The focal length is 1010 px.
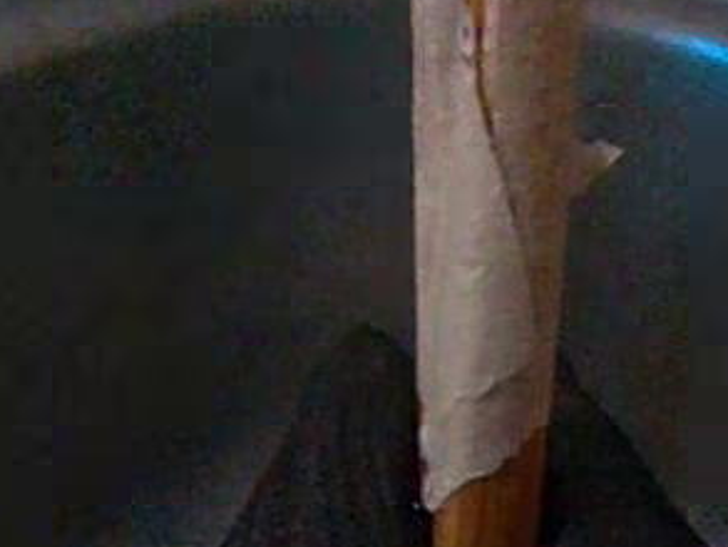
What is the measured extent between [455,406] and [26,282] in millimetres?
144

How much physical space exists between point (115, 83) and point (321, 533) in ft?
0.498

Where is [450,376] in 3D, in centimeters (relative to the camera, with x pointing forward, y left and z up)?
(6.5, -0.6, -0.7)

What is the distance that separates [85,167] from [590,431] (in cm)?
14.5

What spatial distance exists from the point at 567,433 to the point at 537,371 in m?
0.012

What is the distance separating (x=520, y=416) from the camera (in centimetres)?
6.5

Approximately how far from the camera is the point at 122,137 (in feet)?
0.665

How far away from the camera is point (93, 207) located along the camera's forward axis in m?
0.201

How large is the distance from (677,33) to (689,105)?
19mm

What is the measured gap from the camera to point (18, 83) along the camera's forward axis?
180 mm

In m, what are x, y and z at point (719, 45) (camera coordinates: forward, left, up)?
(0.261, -0.093, 0.059)

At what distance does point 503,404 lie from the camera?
0.065 metres

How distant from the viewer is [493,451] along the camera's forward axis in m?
0.066

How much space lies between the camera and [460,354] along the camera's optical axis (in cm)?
6.4

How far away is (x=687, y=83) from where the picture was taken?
263 mm

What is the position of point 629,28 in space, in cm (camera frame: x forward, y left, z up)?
(26.2, -7.0, 6.4)

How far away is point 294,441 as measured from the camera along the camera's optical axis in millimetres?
76
